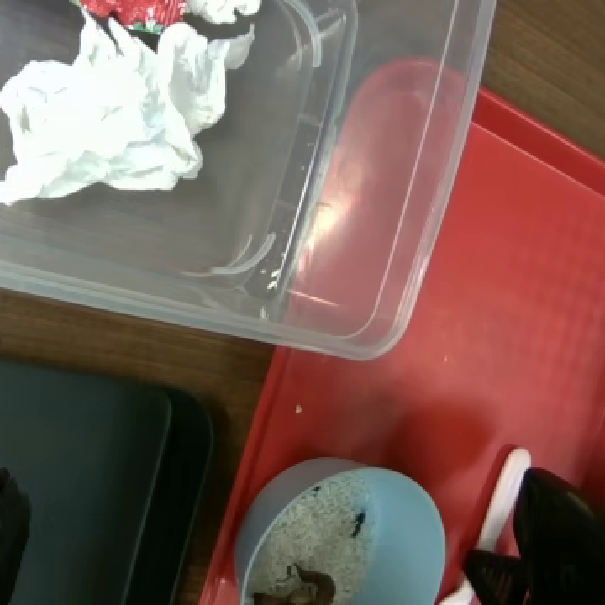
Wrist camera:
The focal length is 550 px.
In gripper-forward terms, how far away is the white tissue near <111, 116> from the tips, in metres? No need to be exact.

roughly 0.15 metres

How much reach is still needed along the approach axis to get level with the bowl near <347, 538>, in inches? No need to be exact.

roughly 6 inches

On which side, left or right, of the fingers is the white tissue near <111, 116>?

left

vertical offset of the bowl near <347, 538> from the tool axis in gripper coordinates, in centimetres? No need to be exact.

down 19 centimetres

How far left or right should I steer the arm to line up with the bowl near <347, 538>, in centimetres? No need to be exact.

right 4 centimetres

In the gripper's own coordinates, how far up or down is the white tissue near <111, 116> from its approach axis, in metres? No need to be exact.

up 0.04 metres

